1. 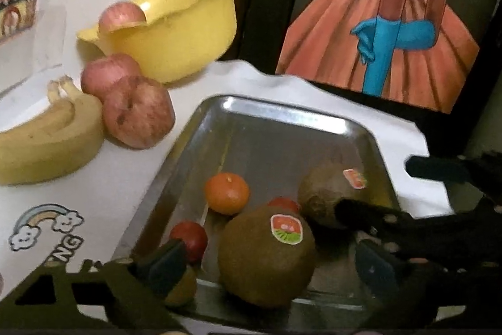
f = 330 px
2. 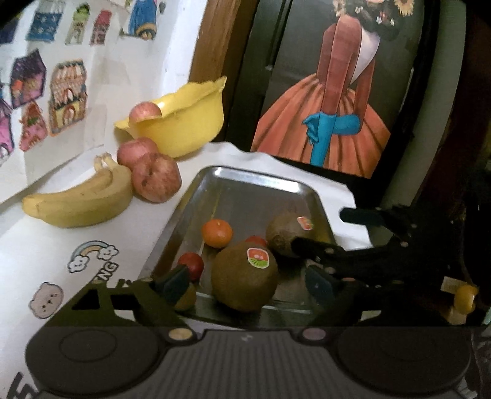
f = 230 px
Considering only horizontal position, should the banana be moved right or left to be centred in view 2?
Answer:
Right
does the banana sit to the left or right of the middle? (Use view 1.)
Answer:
Left
